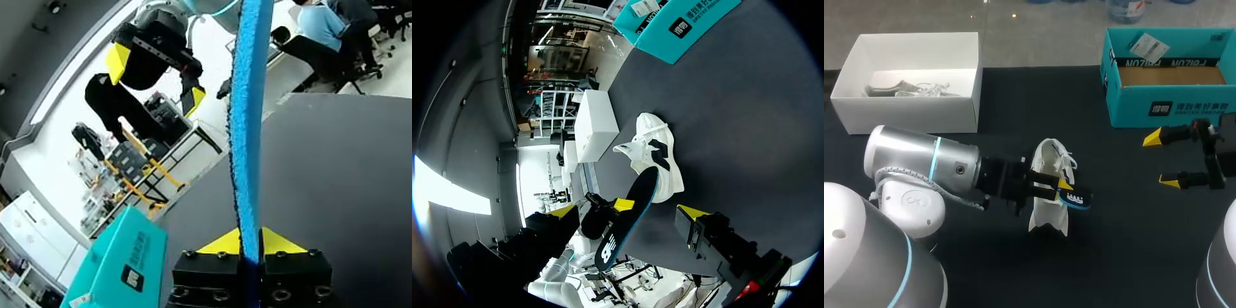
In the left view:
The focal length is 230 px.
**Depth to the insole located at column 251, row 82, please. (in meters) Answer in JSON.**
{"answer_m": 0.062}

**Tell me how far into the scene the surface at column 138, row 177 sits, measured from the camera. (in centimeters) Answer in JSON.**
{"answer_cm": 284.7}

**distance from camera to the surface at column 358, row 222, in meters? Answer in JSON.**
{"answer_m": 0.243}

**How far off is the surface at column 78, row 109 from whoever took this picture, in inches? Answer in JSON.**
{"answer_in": 121.6}

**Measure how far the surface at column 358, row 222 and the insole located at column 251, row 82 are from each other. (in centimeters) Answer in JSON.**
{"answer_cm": 28.0}

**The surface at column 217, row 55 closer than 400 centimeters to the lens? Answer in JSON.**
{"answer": true}

